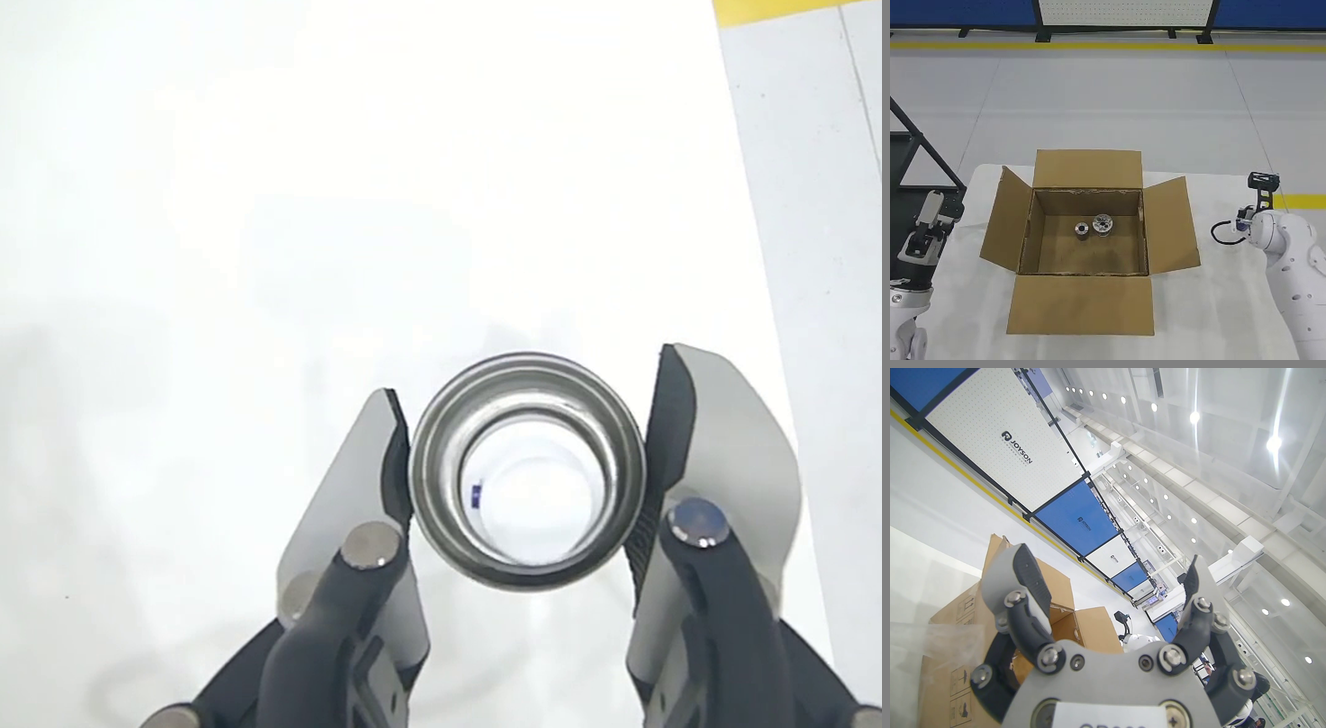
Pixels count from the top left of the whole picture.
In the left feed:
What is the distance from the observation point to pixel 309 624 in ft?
0.258

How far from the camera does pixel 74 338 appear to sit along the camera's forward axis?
0.206 metres

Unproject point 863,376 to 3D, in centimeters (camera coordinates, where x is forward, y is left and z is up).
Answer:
(77.8, -61.2, -2.6)

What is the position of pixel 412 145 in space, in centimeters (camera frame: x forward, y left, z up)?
(19.1, 1.0, 6.7)

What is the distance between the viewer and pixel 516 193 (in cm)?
18.8

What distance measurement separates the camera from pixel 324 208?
0.195 metres

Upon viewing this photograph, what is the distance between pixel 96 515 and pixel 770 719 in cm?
20.9

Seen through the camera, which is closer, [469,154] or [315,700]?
[315,700]

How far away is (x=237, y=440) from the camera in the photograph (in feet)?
0.666

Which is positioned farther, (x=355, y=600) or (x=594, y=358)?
(x=594, y=358)

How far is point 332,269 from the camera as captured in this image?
7.71 inches

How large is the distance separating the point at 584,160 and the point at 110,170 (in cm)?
14.7

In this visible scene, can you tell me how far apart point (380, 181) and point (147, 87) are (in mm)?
77

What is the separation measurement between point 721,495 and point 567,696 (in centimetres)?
14.6

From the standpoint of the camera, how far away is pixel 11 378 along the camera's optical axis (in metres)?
0.209

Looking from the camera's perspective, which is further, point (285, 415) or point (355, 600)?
point (285, 415)

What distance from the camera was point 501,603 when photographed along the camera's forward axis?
0.198 metres
